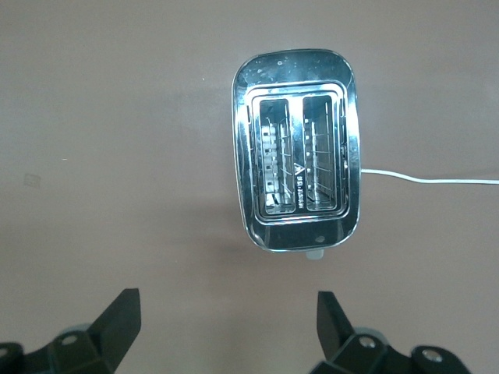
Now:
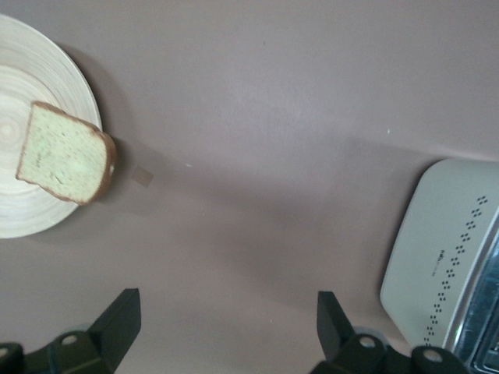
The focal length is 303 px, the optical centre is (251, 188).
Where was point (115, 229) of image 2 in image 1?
[27, 230]
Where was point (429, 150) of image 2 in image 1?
hidden
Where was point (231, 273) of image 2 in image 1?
[130, 233]
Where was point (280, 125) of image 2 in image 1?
[120, 104]
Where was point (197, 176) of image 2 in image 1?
[74, 166]
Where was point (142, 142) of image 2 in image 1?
[22, 154]
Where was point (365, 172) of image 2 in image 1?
[198, 117]
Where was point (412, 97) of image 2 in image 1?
[210, 48]
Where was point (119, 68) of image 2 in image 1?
out of view
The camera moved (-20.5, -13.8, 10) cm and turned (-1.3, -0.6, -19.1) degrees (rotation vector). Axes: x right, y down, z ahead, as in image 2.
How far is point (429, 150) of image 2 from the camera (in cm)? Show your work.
In image 1: hidden, so can't triangulate
Depth ≈ 42.7 cm
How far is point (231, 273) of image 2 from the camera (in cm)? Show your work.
In image 1: (130, 233)
Lens distortion: small
Corrected for the turn = (130, 233) rotated by (1.3, 0.6, 19.1) degrees = (127, 185)
Shift in x = 127 - 231 = -104 px
Pixels from centre = 127 - 251 = -124 px
Depth = (focal length * move right - pixels from centre * move ahead) / shift = (303 * (-20.5) - (-124) * 10) / (-104) = (-6211.5 - (-1240)) / (-104) = -4971.5 / (-104) = 47.8 cm
